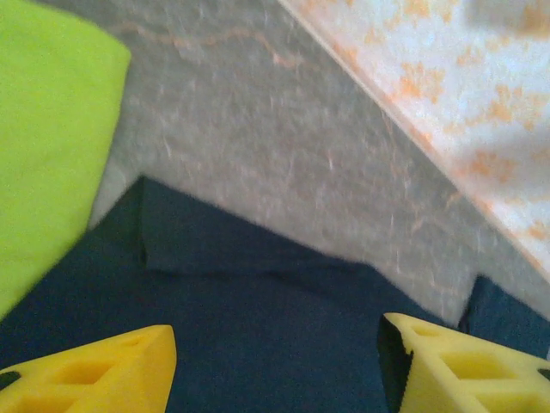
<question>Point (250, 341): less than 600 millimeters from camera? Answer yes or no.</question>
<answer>yes</answer>
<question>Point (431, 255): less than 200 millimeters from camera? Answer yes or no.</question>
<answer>no</answer>
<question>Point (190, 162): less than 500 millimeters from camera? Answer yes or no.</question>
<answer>yes</answer>
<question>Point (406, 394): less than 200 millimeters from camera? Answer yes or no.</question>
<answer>yes</answer>
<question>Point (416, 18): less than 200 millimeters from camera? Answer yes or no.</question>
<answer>no</answer>
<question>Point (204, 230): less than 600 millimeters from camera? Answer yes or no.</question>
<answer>yes</answer>
